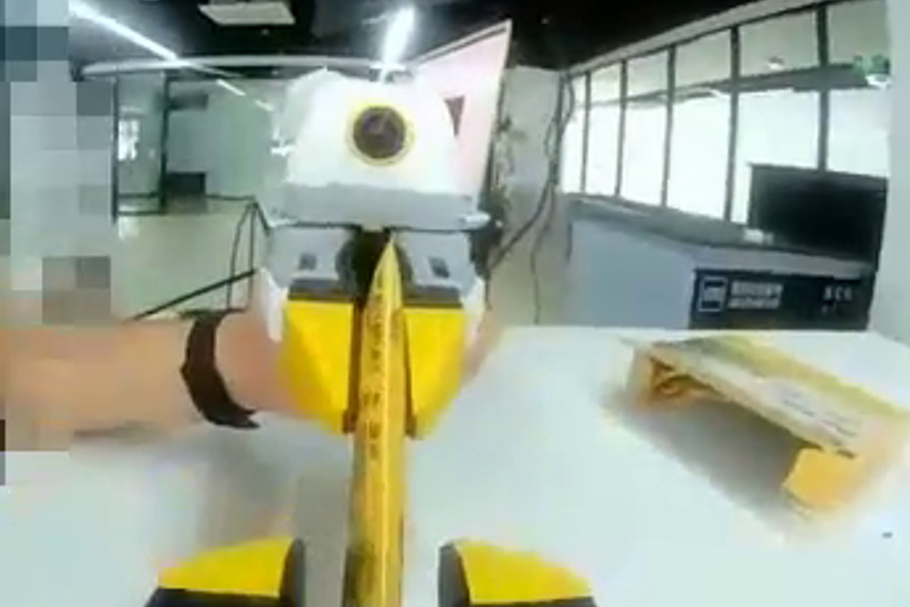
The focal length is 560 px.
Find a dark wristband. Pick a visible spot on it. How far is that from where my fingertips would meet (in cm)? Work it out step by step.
Where the fingertips would meet: pixel (423, 506), depth ≈ 12.8 cm
Dark wristband: pixel (207, 394), depth ≈ 30.8 cm
Ahead = object depth - fingertip depth = 30.8 - 12.8 = 18.0 cm
Right of the fingertips ≈ -11.0 cm
Down from the fingertips ≈ 1.2 cm
Total distance = sqrt(ahead^2 + right^2 + down^2) = sqrt(18.0^2 + (-11.0)^2 + 1.2^2) = 21.1 cm
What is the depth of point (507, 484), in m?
0.334
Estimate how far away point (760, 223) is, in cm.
309.7
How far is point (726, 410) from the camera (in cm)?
42.3
